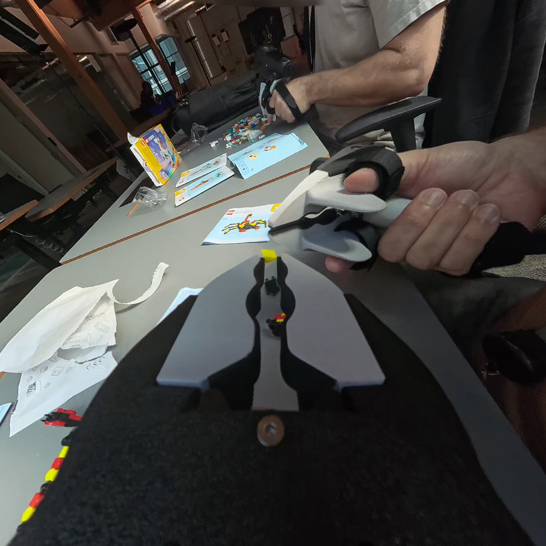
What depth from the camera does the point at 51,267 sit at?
201.2 centimetres

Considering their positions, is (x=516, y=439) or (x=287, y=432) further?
(x=516, y=439)

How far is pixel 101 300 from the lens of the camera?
0.36 meters

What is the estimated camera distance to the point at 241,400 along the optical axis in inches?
7.69

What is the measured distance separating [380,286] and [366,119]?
1.758 ft

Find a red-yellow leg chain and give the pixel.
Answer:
[53, 474]

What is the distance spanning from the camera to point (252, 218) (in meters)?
0.41

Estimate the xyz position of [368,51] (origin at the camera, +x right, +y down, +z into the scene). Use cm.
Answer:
(22.9, -52.9, 54.7)

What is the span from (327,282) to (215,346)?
5.5cm

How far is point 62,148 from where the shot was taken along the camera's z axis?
14.531 feet

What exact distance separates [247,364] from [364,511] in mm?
40

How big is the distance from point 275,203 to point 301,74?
666 millimetres

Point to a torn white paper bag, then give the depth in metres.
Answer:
(59, 339), 0.281 metres

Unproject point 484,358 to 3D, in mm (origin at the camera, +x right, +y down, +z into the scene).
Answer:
(204, 83, 221)

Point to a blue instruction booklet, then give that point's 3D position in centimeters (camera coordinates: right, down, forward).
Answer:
(239, 227), at (-5.9, -8.0, 40.4)

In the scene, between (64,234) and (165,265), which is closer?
(165,265)

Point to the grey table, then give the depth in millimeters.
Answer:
[177, 260], 406 millimeters

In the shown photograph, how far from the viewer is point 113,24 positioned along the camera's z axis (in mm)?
4899

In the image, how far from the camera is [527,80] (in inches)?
21.80

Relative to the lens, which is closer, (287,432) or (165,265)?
(287,432)

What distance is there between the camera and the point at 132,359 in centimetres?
6.8
